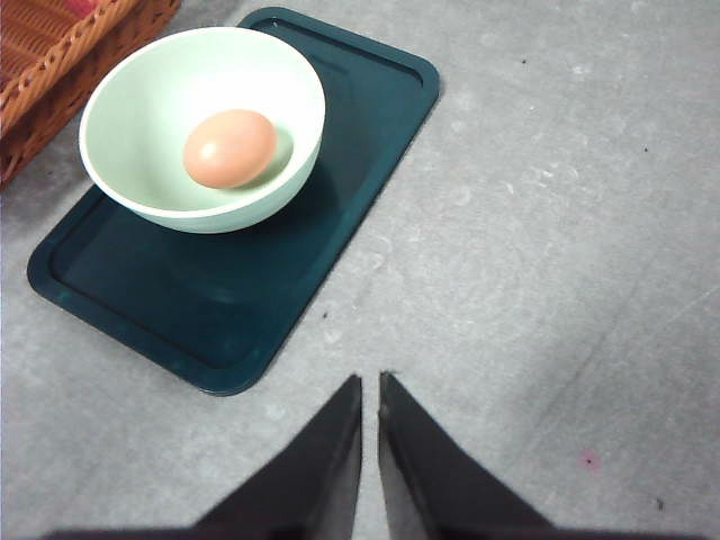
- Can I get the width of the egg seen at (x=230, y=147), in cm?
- 5.3 cm
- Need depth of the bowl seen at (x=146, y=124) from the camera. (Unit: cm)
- 31.2 cm
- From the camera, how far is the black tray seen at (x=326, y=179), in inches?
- 13.0 in
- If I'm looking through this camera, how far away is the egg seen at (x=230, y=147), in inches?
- 11.4 in
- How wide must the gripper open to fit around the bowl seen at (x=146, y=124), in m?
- 0.128 m
